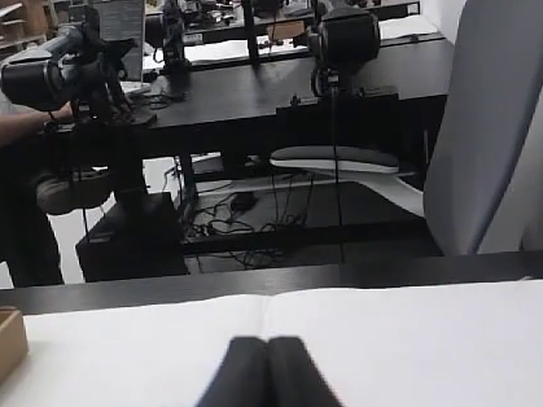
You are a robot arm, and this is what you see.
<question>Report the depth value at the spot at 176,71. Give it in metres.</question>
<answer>Approximately 2.116 metres.</answer>
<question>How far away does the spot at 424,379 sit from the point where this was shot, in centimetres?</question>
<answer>Approximately 44.6 centimetres.</answer>
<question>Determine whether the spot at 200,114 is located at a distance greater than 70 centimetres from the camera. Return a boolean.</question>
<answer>true</answer>
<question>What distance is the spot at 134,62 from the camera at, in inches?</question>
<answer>Estimated at 60.5 inches.</answer>
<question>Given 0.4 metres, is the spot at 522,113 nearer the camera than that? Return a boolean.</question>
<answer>false</answer>
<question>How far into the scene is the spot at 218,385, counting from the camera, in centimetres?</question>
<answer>The depth is 9.6 centimetres.</answer>
